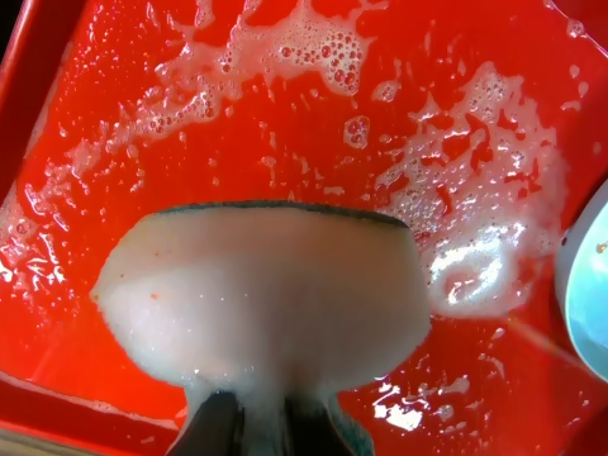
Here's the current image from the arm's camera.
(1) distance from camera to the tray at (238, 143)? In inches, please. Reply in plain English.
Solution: In camera coordinates, the tray at (238, 143) has a depth of 6.9 inches.
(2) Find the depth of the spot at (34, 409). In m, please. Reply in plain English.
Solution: Looking through the camera, the spot at (34, 409) is about 0.188 meters away.
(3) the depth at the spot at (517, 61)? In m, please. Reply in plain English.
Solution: The z-distance from the camera to the spot at (517, 61) is 0.195 meters.
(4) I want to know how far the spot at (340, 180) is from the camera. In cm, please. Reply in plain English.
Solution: The camera sees the spot at (340, 180) at a depth of 19.2 centimeters.
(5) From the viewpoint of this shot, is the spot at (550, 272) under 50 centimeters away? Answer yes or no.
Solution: Yes
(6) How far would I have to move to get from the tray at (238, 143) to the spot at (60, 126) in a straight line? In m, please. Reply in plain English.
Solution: The distance from the tray at (238, 143) to the spot at (60, 126) is 0.072 meters.
